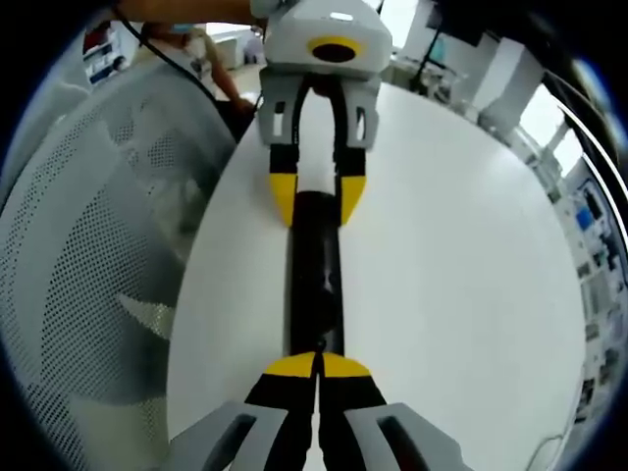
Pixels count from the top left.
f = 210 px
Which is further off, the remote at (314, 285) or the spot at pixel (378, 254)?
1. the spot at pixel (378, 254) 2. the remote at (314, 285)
1. the spot at pixel (378, 254)
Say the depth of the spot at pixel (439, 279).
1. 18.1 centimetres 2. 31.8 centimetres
1. 18.1 centimetres
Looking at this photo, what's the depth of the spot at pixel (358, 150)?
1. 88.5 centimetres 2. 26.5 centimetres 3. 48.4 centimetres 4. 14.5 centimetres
4. 14.5 centimetres
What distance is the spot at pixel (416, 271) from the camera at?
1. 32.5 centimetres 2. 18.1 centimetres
2. 18.1 centimetres
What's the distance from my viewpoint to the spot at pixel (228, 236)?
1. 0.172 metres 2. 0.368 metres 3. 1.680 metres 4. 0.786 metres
1. 0.172 metres
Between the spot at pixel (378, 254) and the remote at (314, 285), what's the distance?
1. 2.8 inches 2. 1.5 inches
1. 2.8 inches
